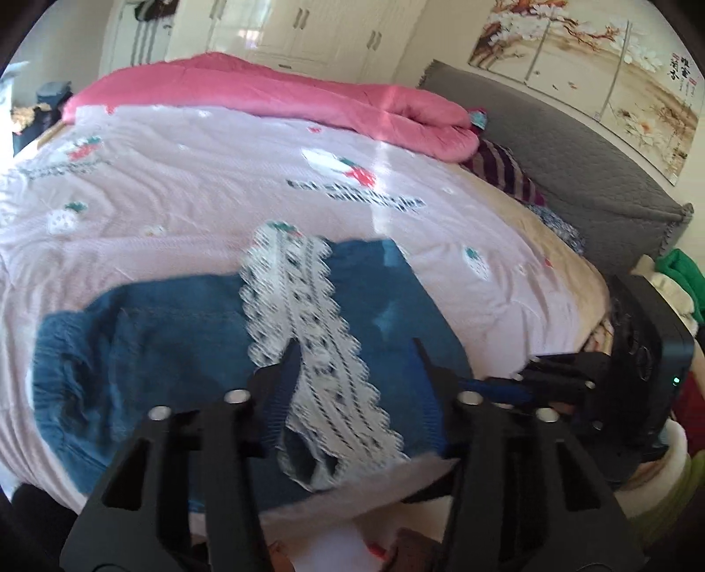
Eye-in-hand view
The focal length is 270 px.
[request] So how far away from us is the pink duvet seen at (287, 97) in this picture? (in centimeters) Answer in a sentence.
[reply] The pink duvet seen at (287, 97) has a depth from the camera of 61.0 centimeters.
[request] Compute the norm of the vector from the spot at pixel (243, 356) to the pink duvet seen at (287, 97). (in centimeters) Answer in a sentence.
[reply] The pink duvet seen at (287, 97) lies at a distance from the spot at pixel (243, 356) of about 71.6 centimeters.
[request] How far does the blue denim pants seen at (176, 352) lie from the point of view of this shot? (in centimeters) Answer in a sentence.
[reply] From where the picture was taken, the blue denim pants seen at (176, 352) are about 14.5 centimeters away.
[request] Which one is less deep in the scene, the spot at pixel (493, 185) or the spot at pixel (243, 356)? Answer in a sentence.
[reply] In the comparison between the spot at pixel (493, 185) and the spot at pixel (243, 356), the closer to the camera is the spot at pixel (243, 356).
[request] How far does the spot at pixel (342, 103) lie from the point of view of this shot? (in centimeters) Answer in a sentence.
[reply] Along the camera's viewing axis, the spot at pixel (342, 103) is 68.7 centimeters out.
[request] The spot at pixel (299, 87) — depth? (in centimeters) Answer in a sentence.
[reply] The depth at the spot at pixel (299, 87) is 63.3 centimeters.
